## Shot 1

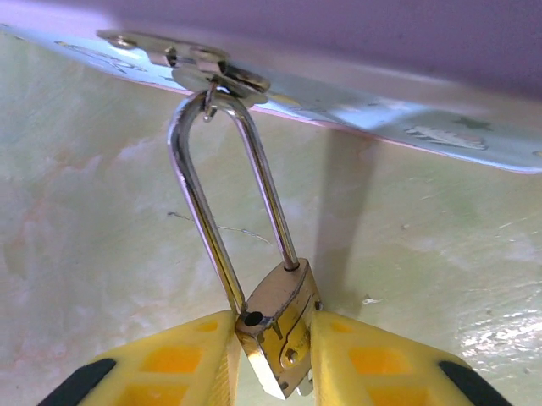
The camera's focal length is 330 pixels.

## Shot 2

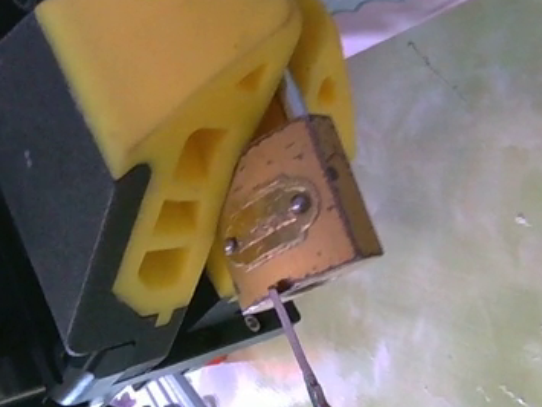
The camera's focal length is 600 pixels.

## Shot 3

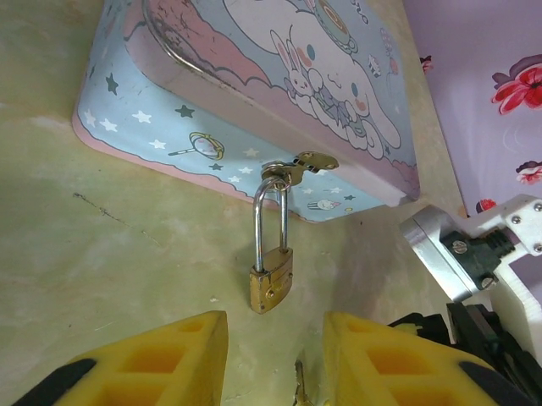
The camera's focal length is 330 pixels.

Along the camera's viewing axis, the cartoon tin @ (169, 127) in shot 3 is twelve centimetres out.
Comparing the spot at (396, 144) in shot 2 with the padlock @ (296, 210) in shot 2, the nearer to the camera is the padlock @ (296, 210) in shot 2.
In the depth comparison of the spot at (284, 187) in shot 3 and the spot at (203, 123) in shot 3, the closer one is the spot at (203, 123) in shot 3.
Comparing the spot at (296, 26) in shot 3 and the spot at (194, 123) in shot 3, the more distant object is the spot at (296, 26) in shot 3.
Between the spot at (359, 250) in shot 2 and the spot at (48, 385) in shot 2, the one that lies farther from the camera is the spot at (48, 385) in shot 2.
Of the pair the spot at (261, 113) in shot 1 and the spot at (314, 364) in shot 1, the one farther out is the spot at (261, 113) in shot 1.
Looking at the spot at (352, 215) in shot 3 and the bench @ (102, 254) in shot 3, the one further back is the spot at (352, 215) in shot 3.
